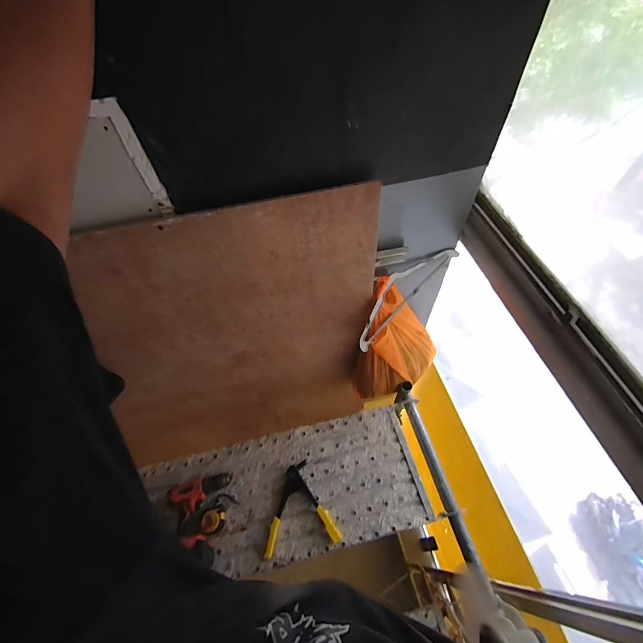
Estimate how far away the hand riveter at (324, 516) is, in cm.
100.2
